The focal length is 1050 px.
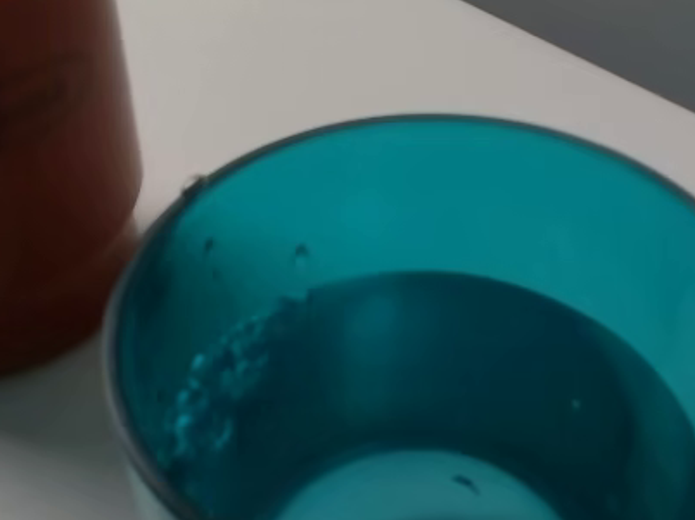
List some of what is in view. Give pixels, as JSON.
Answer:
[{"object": "cup", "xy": [450, 394]}]

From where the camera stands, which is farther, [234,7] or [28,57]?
[234,7]

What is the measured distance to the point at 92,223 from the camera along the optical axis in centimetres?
22.7

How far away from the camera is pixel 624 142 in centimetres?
29.7

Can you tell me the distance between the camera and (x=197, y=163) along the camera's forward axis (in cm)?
28.9

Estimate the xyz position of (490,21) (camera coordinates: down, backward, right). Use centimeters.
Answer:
(-7.6, -33.8, 4.6)

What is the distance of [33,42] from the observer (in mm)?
189

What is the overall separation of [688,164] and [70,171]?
16.8 cm

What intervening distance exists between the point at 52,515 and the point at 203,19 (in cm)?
17.7

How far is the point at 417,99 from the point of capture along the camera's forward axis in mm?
309

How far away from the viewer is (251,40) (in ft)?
1.08

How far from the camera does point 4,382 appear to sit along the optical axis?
238 mm

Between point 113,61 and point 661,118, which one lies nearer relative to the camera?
point 113,61

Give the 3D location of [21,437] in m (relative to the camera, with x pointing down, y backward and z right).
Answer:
(0.038, -0.227, -0.069)

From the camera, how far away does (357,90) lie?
312mm

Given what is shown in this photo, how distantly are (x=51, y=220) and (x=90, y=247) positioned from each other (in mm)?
15
